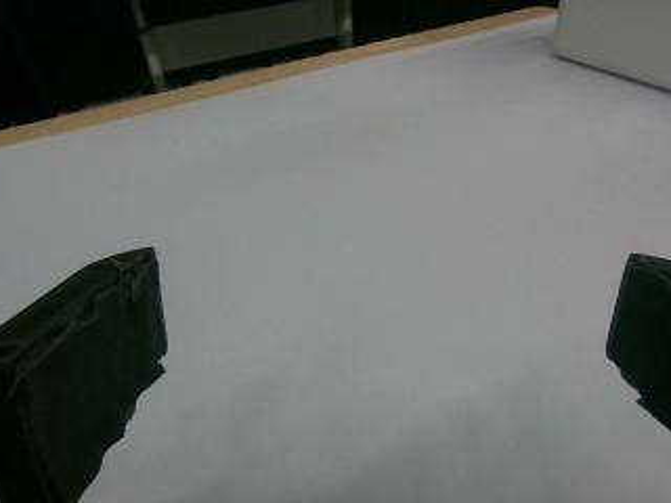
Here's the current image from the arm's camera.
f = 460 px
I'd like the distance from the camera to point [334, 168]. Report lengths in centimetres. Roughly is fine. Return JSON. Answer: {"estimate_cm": 31}
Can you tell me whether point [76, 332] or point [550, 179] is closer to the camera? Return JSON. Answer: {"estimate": "point [76, 332]"}
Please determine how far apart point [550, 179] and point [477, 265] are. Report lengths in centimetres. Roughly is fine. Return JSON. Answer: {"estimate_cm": 10}
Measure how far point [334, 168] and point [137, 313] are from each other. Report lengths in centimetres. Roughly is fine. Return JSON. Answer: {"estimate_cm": 24}
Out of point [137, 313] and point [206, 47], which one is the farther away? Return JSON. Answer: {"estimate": "point [206, 47]"}
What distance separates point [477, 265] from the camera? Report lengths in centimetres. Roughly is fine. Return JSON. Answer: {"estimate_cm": 23}
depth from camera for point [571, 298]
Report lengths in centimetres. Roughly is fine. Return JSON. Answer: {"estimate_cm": 21}
